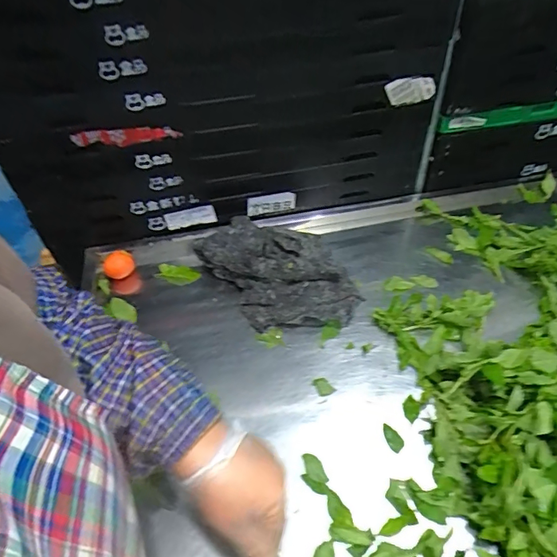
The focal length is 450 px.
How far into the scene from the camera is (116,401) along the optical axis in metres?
0.367

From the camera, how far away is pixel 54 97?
1.814 ft

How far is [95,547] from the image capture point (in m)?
0.236

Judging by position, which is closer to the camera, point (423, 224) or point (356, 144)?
point (356, 144)

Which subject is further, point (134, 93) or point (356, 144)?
point (356, 144)

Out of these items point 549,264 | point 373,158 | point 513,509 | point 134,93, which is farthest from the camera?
point 373,158

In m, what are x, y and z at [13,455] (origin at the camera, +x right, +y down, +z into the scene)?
(-0.125, 0.084, 0.213)

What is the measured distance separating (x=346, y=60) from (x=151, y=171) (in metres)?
0.313

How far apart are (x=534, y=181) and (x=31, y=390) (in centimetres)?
82.2

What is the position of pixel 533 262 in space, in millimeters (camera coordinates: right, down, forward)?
(360, -22, 638)

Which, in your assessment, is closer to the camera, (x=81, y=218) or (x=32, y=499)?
(x=32, y=499)

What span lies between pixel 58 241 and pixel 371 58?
1.707 ft

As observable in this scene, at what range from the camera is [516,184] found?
77.7 cm

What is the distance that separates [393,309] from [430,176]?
287 millimetres

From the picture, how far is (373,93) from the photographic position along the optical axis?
0.648 m

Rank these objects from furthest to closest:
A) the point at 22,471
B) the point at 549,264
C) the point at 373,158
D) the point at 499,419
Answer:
the point at 373,158
the point at 549,264
the point at 499,419
the point at 22,471

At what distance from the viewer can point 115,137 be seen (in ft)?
1.973

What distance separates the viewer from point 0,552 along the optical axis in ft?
0.589

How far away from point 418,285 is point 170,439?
0.435 metres

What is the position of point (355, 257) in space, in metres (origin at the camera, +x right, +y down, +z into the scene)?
(0.126, -0.034, 0.743)

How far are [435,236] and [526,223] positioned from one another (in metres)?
0.154

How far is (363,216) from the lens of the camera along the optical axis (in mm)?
767

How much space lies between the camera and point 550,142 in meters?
0.751
